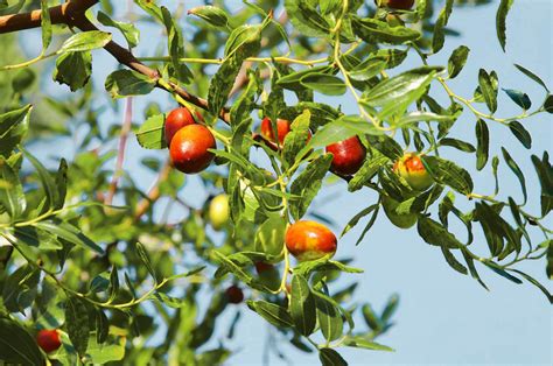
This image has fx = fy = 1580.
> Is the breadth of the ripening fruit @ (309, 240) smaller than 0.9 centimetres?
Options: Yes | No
No
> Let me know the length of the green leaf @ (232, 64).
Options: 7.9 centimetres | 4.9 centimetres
4.9 centimetres
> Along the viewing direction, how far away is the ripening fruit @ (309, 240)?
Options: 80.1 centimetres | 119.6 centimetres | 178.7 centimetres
80.1 centimetres
